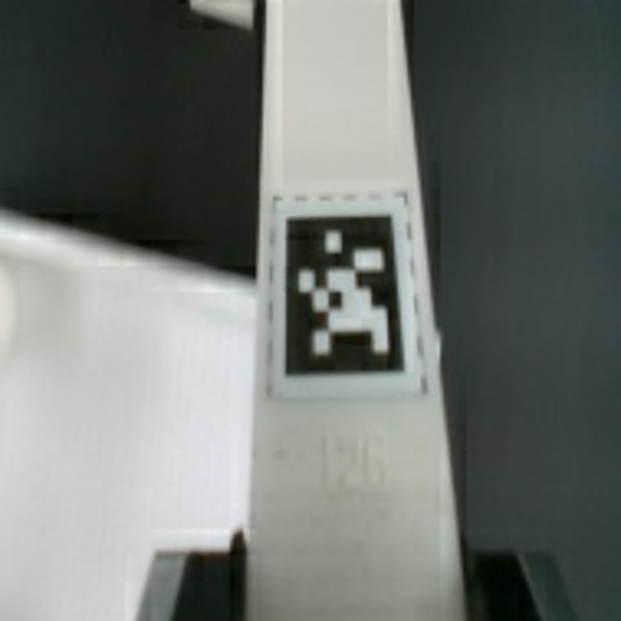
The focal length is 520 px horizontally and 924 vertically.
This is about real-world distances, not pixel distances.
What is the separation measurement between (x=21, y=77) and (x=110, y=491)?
0.391 feet

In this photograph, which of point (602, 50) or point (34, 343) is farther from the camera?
point (602, 50)

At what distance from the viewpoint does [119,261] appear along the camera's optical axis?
0.250 meters

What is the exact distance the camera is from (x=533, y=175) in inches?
10.71

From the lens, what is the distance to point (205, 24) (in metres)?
0.258

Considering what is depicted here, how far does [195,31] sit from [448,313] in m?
0.151

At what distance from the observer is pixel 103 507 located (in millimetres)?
249

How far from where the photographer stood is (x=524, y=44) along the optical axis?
0.273 m

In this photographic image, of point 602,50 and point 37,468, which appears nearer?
point 37,468

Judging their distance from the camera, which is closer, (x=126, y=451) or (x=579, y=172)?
(x=126, y=451)

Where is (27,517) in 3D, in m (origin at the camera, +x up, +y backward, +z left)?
(-0.055, -0.246, 0.133)

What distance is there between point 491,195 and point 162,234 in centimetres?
16.8

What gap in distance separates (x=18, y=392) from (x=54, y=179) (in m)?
0.059

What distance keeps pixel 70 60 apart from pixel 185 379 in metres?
0.102

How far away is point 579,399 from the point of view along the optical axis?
0.273 metres

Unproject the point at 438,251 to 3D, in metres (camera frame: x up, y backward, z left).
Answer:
(0.017, -0.268, -0.066)

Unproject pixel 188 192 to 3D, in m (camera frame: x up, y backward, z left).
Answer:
(0.033, -0.256, 0.060)

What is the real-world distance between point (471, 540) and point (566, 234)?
0.103 meters

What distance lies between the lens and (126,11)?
0.255 m

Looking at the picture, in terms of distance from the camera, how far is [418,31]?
0.268m

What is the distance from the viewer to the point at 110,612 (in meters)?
0.249
